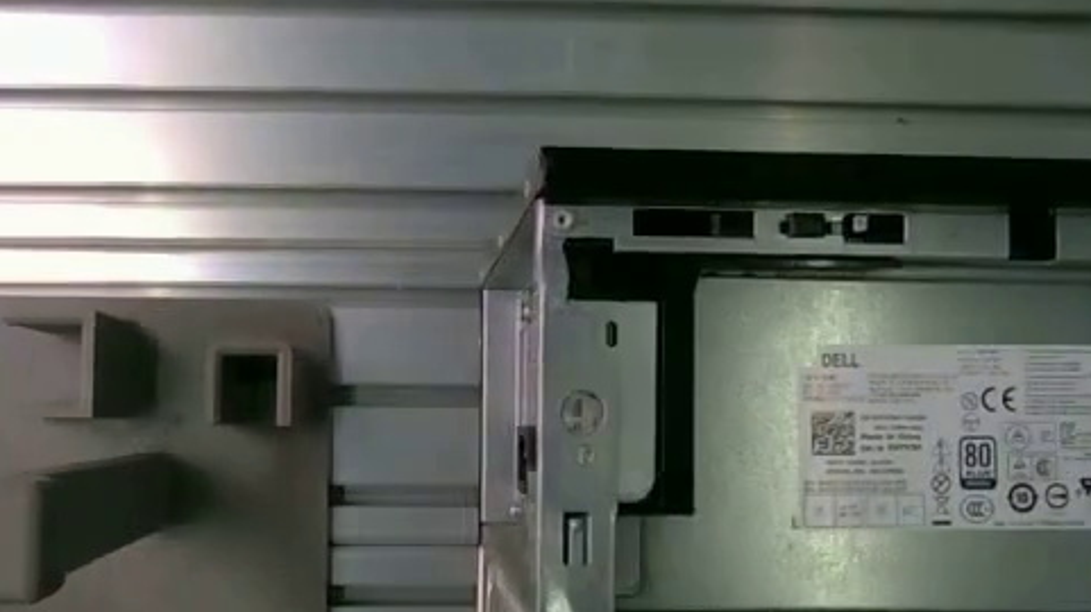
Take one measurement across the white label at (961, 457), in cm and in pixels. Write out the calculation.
Actual size ≈ 4.2 cm
Opposite edges: (961, 345), (961, 529)
Size in pixels = 529 - 345 = 184 px
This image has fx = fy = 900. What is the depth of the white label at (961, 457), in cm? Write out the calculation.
Depth = focal length · actual size / size in pixels = 900 · 4.2 / 184 = 20.5 cm
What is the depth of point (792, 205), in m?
0.196
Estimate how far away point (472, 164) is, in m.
0.365
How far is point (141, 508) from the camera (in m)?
0.319
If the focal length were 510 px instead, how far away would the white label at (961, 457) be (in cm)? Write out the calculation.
Depth = focal length · actual size / size in pixels = 510 · 4.2 / 184 = 11.6 cm
